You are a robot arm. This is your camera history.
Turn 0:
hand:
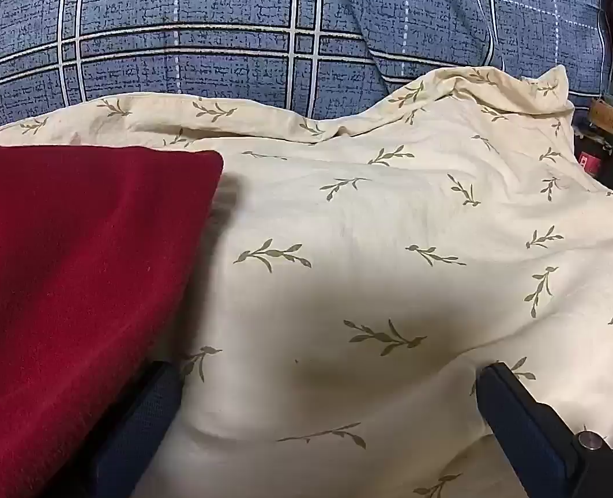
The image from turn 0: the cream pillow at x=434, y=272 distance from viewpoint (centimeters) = 13
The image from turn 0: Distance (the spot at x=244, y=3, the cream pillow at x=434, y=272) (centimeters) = 18
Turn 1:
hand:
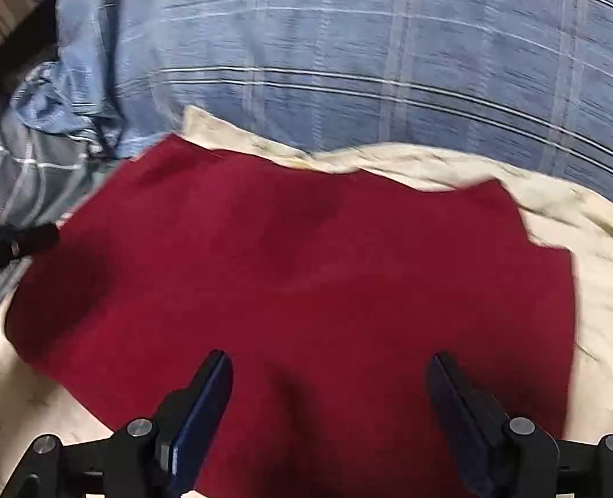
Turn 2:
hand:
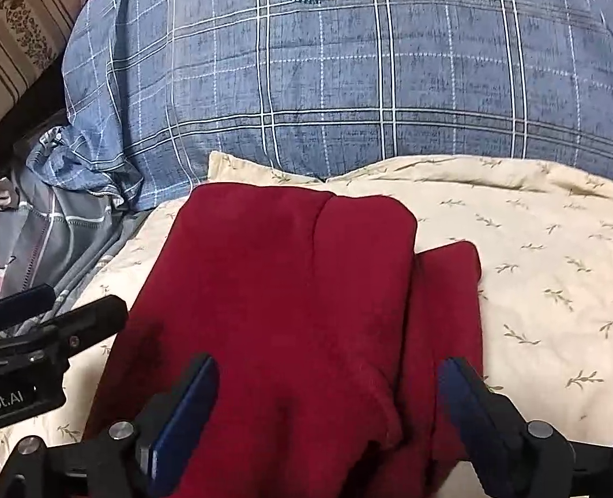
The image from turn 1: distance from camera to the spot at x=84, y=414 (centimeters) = 17
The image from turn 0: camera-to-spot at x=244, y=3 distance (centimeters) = 17
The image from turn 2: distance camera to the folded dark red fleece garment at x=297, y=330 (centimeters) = 17
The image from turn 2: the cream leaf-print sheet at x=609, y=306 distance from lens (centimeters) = 18
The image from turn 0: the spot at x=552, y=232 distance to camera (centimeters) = 15
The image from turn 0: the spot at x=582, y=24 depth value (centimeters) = 19
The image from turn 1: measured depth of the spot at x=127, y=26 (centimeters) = 38
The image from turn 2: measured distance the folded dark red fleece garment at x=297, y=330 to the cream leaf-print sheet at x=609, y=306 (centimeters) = 22
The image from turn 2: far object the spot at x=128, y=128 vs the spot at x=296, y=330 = spot at x=128, y=128
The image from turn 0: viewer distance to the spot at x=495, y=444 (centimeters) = 9
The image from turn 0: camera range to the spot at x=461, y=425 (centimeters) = 9
